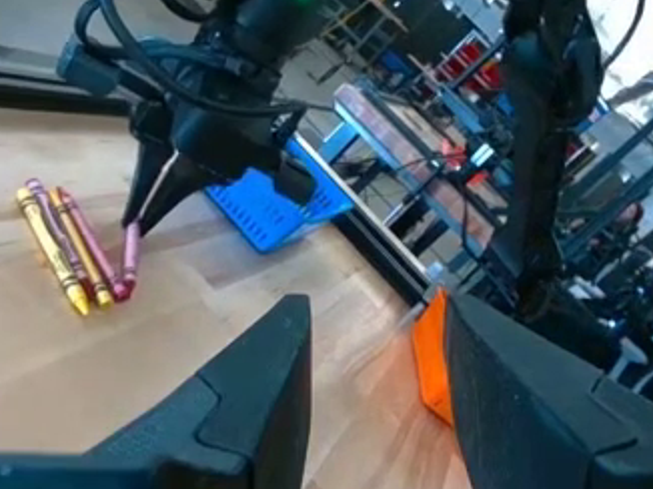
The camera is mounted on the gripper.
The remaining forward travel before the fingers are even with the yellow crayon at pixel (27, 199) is 26.6 centimetres.
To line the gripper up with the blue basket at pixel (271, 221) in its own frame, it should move 5.9 centimetres left and 13.8 centimetres down.
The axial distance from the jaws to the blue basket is 42.4 centimetres.
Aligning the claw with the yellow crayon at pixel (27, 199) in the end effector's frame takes 18.9 centimetres left and 6.6 centimetres down.
